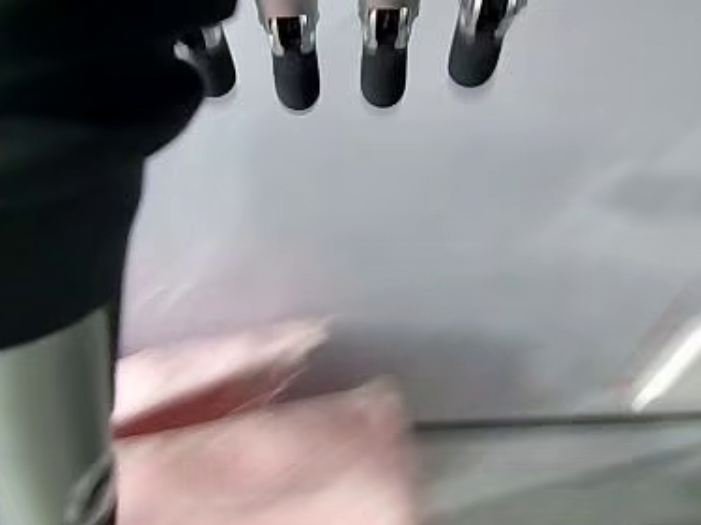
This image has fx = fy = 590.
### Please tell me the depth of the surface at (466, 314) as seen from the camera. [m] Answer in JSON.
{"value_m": 0.350}

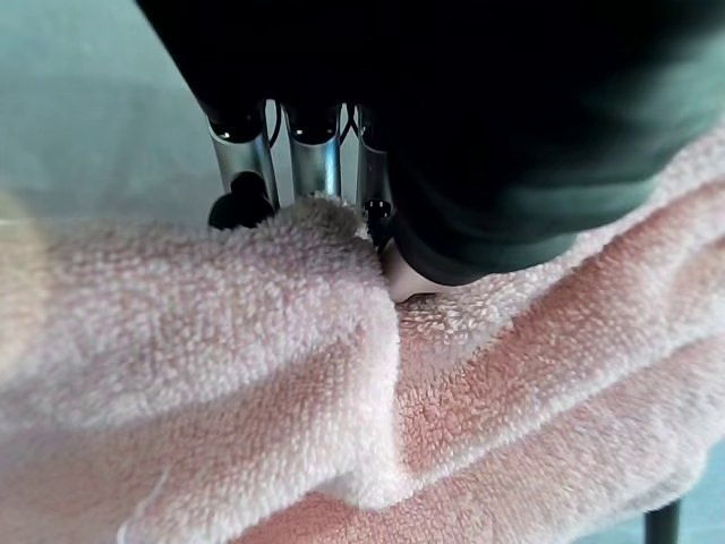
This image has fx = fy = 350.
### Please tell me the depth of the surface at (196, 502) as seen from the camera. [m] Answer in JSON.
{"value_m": 0.098}

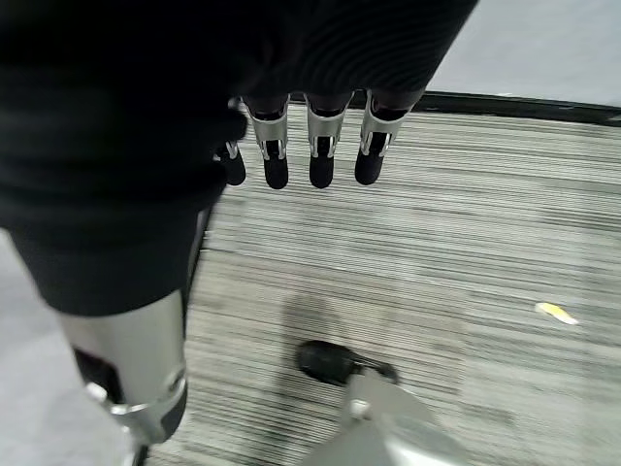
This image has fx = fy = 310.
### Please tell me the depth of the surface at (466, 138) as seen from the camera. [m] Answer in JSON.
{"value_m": 0.647}

